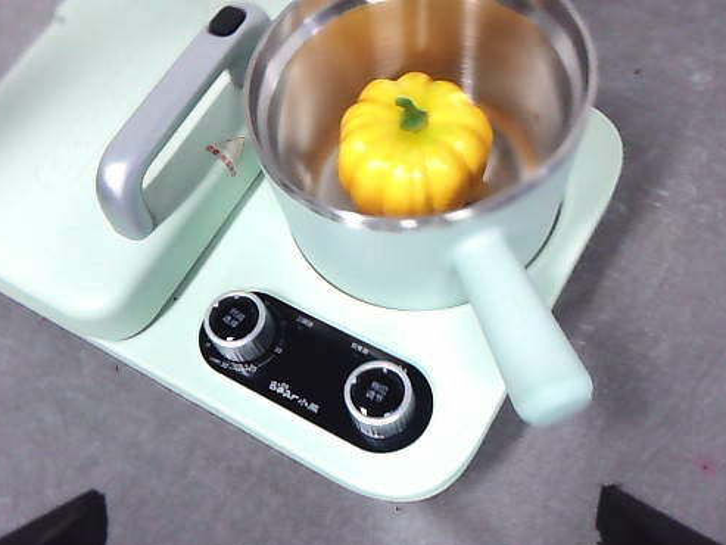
Check the distance from my fingertips to the yellow pumpkin. Report lengths in cm. Answer: approx. 24.2 centimetres
